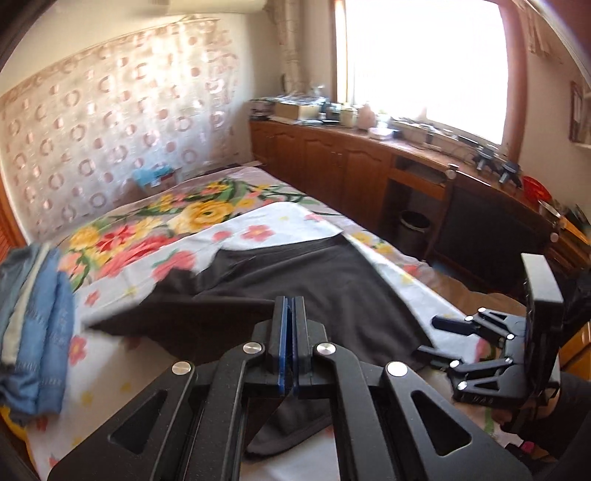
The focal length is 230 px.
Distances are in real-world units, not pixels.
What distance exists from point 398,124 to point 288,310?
169.1 centimetres

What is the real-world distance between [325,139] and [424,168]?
69.2 cm

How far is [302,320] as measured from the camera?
0.093 meters

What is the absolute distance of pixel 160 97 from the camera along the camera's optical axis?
4.496ft

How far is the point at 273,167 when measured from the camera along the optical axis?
201.2 cm

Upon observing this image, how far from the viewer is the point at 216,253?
356 millimetres

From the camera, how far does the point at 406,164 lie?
114.4cm

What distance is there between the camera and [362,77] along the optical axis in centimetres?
140.4

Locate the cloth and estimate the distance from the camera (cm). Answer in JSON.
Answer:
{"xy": [288, 426], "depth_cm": 17.1}

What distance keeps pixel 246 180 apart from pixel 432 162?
106.2 centimetres

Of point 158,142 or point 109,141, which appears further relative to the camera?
point 158,142

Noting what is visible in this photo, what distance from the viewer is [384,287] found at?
12.07 inches

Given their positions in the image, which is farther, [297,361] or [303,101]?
[303,101]

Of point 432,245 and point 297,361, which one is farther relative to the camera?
point 432,245

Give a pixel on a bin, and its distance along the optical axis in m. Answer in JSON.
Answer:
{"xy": [414, 229], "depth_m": 1.395}

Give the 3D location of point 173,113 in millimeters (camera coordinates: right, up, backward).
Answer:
(-997, 1159, -1517)

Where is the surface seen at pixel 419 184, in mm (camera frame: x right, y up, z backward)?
(710, 355, -1070)

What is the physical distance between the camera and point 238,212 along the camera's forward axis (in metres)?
1.015

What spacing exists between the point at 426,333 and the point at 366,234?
2.256ft
